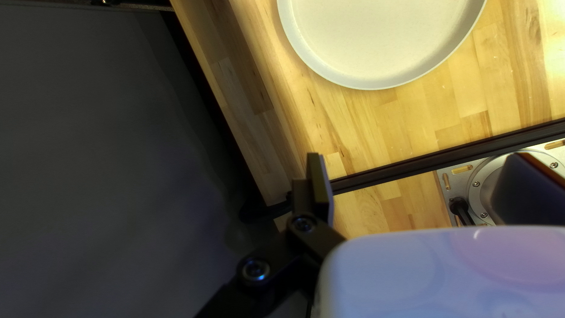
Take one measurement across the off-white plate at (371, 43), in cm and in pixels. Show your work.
Physical size ≈ 21.4 cm
Opposite edges: (291, 44), (459, 44)
Apparent size = 459 - 291 = 168 px
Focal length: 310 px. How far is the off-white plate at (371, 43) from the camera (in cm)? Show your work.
Distance = focal length * physical size / apparent size = 310 * 21.4 / 168 = 39.5 cm
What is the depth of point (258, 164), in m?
0.530
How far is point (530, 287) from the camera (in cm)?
6.3
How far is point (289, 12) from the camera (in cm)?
41.7
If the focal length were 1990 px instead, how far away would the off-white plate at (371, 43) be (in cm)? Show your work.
Distance = focal length * physical size / apparent size = 1990 * 21.4 / 168 = 253.5 cm
